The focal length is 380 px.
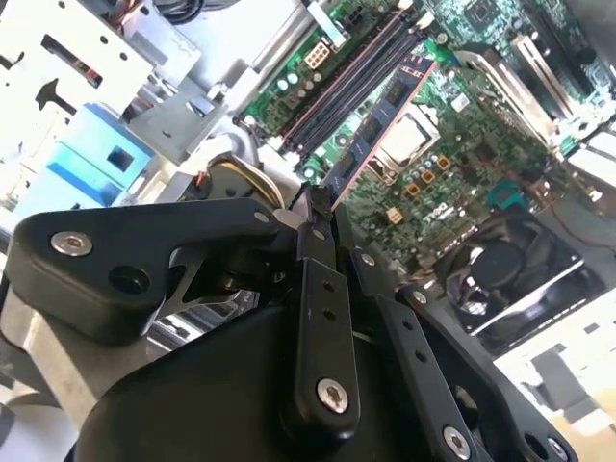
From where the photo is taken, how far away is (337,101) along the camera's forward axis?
0.323 metres

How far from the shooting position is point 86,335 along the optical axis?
6.5 centimetres

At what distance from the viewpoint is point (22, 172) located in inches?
8.14

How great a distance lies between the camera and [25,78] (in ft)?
0.593

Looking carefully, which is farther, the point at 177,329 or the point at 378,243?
the point at 378,243

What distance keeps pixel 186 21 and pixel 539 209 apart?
336mm

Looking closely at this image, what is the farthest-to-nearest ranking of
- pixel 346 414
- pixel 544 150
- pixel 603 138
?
1. pixel 603 138
2. pixel 544 150
3. pixel 346 414

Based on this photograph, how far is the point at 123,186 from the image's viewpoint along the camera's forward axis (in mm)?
201

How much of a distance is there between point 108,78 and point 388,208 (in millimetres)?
272

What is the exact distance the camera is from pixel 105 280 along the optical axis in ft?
0.217

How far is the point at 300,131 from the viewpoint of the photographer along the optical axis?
1.101ft

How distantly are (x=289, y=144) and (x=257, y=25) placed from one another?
101 millimetres

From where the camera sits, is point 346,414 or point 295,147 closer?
point 346,414

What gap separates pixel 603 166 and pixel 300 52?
0.895 feet

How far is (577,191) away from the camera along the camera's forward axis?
0.312 metres

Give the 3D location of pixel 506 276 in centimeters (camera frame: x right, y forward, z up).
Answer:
(15.1, 28.5, -3.5)

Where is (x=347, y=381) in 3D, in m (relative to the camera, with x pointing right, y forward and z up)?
(0.007, 0.067, -0.027)

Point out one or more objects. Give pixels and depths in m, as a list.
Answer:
- ram (389, 107): 0.143 m
- black fan (500, 269): 0.293 m
